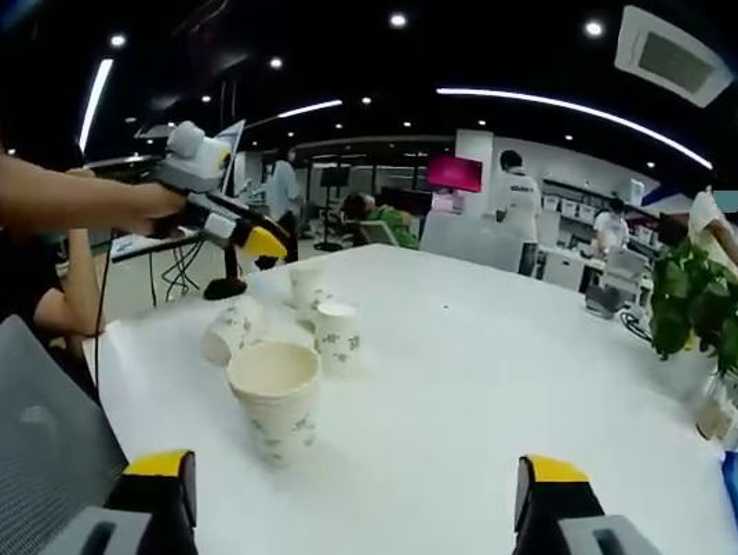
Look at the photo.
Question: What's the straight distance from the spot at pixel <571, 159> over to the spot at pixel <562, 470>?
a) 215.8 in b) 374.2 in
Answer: a)

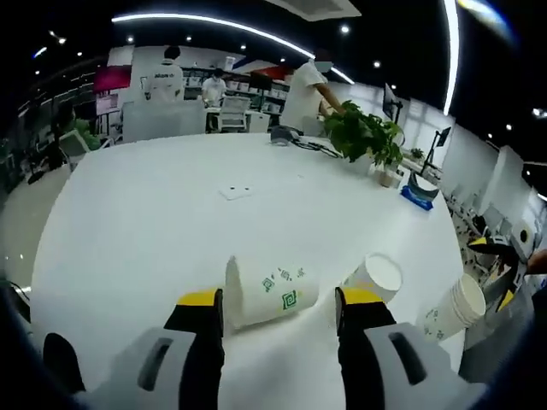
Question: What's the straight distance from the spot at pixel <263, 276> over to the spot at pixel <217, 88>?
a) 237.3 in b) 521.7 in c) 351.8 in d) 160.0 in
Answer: d)

